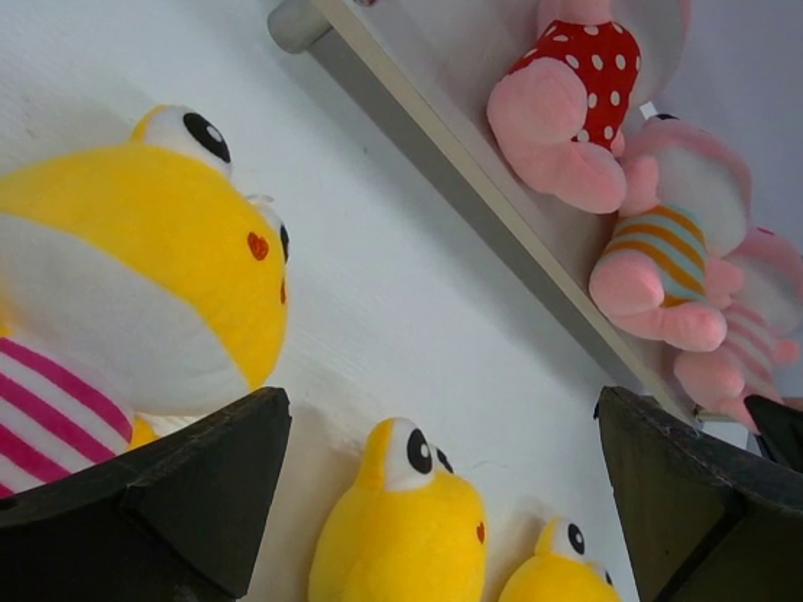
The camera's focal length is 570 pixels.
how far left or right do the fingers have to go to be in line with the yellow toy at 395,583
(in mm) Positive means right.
-25
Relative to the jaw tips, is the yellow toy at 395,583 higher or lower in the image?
lower
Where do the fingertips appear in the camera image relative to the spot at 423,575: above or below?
above
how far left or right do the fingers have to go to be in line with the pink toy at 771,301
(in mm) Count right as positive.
+263
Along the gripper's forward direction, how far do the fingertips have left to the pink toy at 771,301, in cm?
23.7
